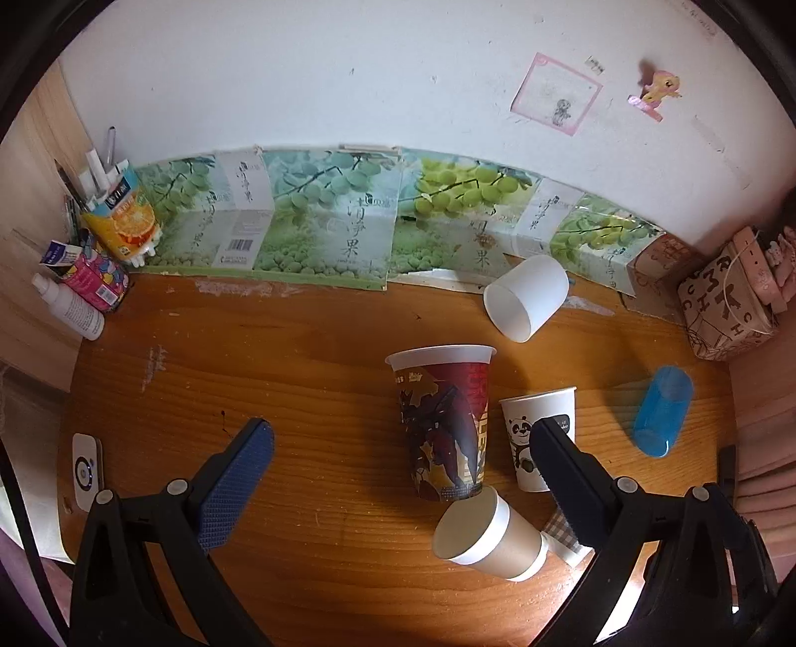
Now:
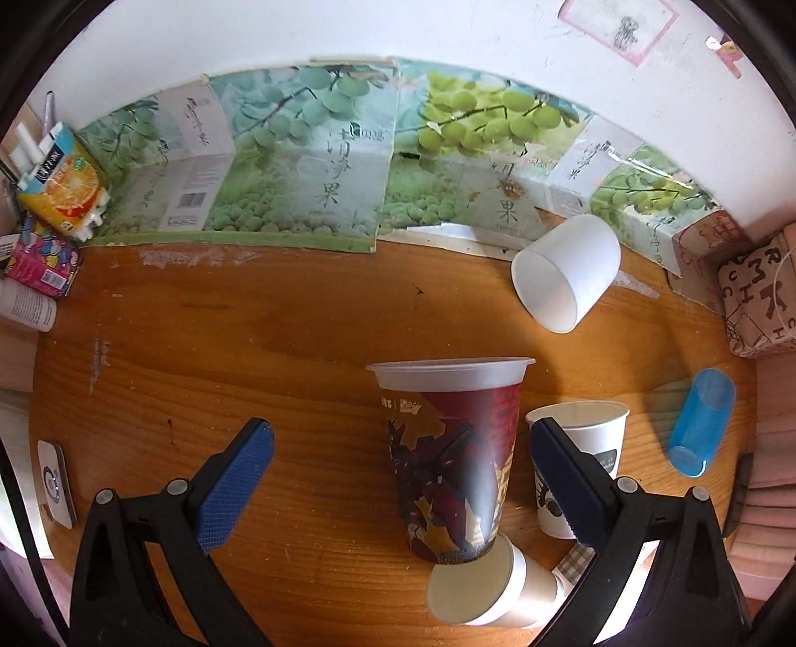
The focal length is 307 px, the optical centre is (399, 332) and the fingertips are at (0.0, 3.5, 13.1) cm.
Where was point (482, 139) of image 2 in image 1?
[462, 204]
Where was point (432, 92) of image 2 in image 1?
[424, 172]
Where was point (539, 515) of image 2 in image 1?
[517, 477]
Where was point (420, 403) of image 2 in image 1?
[421, 373]
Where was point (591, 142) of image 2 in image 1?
[543, 198]
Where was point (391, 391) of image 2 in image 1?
[402, 370]
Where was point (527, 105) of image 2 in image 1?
[493, 177]
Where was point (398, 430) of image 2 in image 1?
[408, 395]
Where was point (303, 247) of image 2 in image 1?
[334, 285]
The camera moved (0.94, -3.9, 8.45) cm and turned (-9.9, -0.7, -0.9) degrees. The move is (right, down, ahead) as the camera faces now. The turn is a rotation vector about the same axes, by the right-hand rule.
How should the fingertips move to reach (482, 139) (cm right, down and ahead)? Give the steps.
In image 1: (462, 204)
Lens distortion: too large to triangulate
Depth ≈ 21.9 cm
Right of the camera ≈ 7.2 cm
Down from the camera ≈ -16.7 cm
Offset = (right, down, depth) - fingertips = (7.2, -16.7, 21.9) - (0.0, 3.5, 13.1) = (7.2, -20.2, 8.8) cm
Would closing now pinch that exact spot? no
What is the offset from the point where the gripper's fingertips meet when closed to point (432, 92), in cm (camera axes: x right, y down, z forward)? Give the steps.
In image 1: (424, 172)
Lens distortion: too large to triangulate
Depth ≈ 17.8 cm
Right of the camera ≈ 2.5 cm
Down from the camera ≈ -18.2 cm
Offset = (right, down, depth) - fingertips = (2.5, -18.2, 17.8) - (0.0, 3.5, 13.1) = (2.5, -21.7, 4.7) cm
Would closing now pinch that exact spot? no
